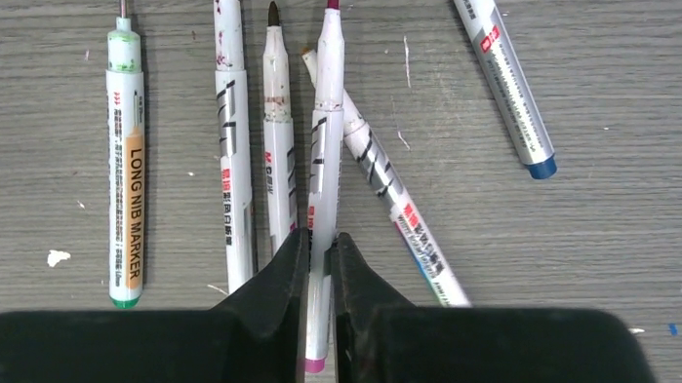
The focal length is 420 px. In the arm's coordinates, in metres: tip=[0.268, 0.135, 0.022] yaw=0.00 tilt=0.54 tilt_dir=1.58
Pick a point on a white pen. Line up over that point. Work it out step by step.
White pen: at (529, 140)
Where the gripper would land: (319, 225)
Error right in the image: about 0.070 m
Error up in the image: about 0.035 m
Image right, in the arm's axes = (cos(yaw), sin(yaw)) = (cos(0.00), sin(0.00)) = (1.000, 0.000)
Image up, in the arm's axes = (-sin(yaw), cos(yaw)) = (0.000, 1.000)
Move = error right * image right + error up * image up = 0.070 * (1.000, 0.000) + 0.035 * (0.000, 1.000) = (0.070, 0.035) m
Target = tip + move = (0.268, 0.135) + (0.070, 0.035) = (0.338, 0.170) m
Distance to move = sqrt(0.070^2 + 0.035^2) = 0.078 m
Already lined up (within 0.02 m)? 0.078 >= 0.02, so no
